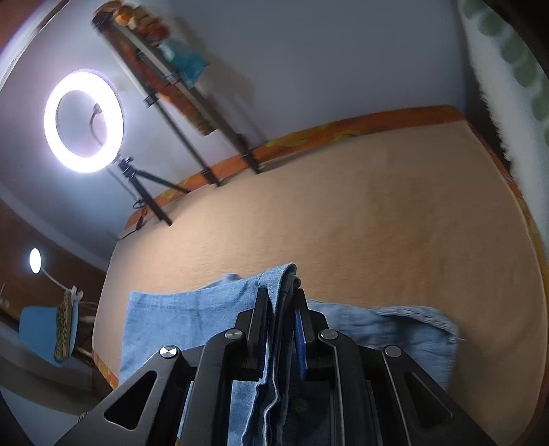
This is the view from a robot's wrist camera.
1. Calculate the distance from the spot at pixel (x=434, y=297) to the tan mattress near (x=377, y=222). Report lengths in cm. Tell me briefly.
Straight line: 11.8 centimeters.
2. The tan mattress near (x=377, y=222) — depth in cm? Tell me briefly.
24.6 centimeters.
3. In this picture, how far from the camera is the spot at pixel (x=333, y=257) in cm? Answer in a sentence.
The depth is 25.3 centimeters.
4. Do you think the spot at pixel (x=283, y=174) or the spot at pixel (x=434, y=297) is closer to the camera? Answer in a sentence.
The spot at pixel (x=434, y=297) sits closer.
5. i need the depth for the spot at pixel (x=329, y=94)
Report lengths in cm. Tell me briefly.
Depth: 34.0 centimeters.
